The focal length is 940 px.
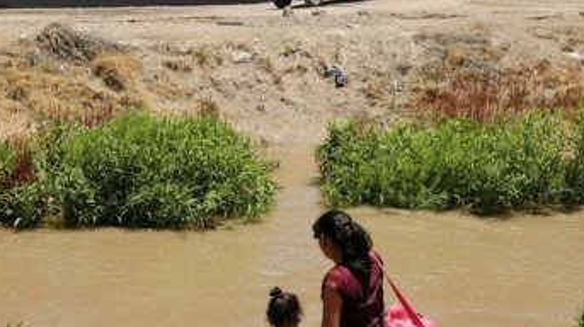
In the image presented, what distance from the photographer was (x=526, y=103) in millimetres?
16637

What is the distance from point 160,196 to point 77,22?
9.20 meters

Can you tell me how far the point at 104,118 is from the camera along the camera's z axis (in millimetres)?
14643

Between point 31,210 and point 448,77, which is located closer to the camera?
point 31,210

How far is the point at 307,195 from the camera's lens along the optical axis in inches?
506

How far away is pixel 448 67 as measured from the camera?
18359 millimetres

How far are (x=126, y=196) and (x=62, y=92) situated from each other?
18.4 ft

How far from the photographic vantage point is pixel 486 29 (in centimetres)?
1971

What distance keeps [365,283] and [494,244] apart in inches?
239

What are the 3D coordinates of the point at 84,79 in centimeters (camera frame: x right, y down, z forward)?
(-362, -147, 1654)

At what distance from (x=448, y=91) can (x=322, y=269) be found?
870 cm

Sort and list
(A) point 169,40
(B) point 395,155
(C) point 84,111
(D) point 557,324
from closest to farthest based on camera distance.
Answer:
(D) point 557,324
(B) point 395,155
(C) point 84,111
(A) point 169,40

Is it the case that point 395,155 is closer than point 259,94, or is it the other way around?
point 395,155

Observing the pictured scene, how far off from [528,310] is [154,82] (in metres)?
10.1

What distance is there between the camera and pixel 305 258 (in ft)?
33.4

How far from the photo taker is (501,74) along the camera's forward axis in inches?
721

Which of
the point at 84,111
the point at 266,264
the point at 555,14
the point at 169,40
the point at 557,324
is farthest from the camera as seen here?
the point at 555,14

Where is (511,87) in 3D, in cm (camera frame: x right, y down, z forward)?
(411, -142, 1759)

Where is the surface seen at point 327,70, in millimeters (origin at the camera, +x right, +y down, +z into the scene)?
(693, -1792, 18254)

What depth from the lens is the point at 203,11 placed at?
87.2ft

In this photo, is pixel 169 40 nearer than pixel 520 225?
No

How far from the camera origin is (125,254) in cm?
1018

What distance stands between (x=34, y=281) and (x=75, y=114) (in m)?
6.21
